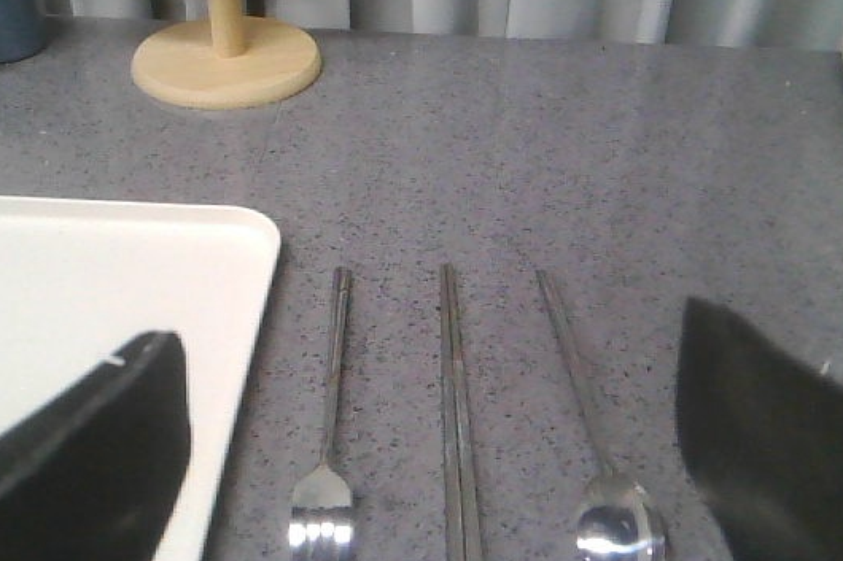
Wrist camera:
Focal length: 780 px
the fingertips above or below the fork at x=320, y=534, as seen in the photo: above
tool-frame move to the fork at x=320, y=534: 0.045 m left, 0.174 m down, 0.143 m forward
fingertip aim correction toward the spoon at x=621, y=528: 0.076 m right, 0.179 m down
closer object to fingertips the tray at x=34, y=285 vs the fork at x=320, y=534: the fork
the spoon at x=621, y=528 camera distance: 0.321 m
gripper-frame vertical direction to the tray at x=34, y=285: down
